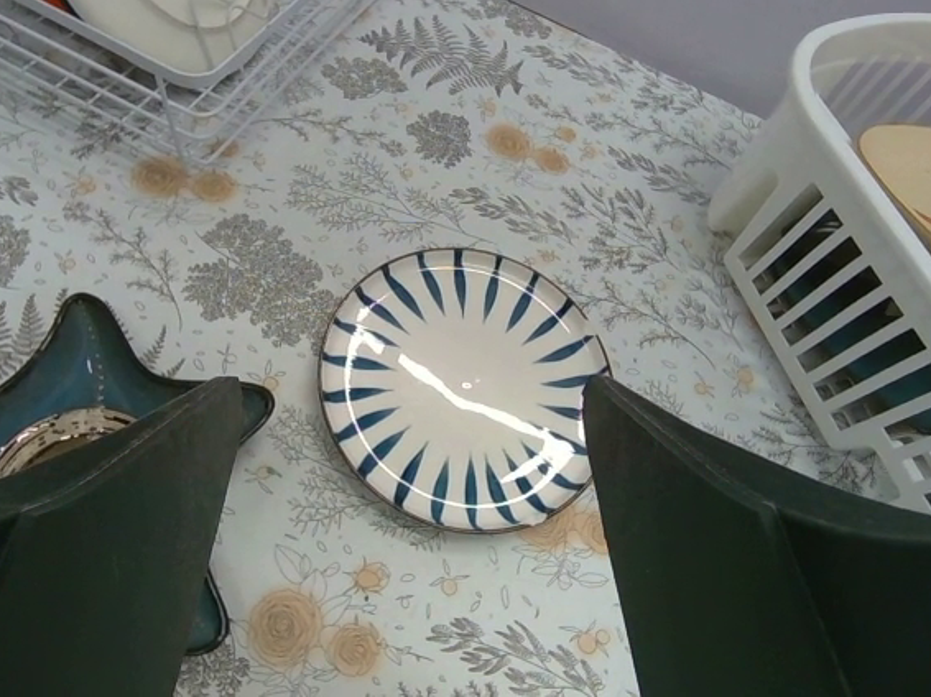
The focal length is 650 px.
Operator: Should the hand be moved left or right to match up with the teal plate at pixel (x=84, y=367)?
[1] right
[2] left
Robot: [2] left
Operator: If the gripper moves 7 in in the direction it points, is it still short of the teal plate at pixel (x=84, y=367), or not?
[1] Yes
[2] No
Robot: [2] No
